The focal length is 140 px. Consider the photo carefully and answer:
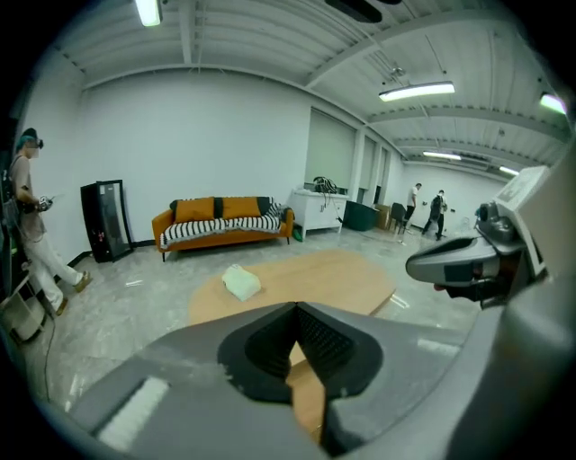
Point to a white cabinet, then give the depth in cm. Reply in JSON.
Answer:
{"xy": [319, 208], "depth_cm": 223.6}

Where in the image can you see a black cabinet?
[106,220]

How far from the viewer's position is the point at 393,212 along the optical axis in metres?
2.96

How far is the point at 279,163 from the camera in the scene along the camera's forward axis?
2112 millimetres

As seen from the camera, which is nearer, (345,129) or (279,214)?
(279,214)

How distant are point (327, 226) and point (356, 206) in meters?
0.85

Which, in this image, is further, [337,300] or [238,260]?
[238,260]

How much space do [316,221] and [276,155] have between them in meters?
1.29

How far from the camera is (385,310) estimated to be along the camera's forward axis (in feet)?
3.00

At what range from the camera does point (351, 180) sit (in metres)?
3.13

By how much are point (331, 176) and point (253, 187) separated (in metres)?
1.78

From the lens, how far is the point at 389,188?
3712 mm

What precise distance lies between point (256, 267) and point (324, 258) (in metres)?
0.41

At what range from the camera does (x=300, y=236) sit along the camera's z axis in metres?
2.22

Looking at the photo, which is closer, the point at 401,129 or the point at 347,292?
the point at 347,292

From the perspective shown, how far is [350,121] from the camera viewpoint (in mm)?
2459

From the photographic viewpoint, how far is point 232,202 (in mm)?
1808

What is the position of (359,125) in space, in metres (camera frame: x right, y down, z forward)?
(1.667, -2.683, 2.608)

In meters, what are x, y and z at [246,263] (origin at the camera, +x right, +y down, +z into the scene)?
(-0.513, 0.338, 1.459)

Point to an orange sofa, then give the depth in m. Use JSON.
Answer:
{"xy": [222, 220], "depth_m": 1.590}
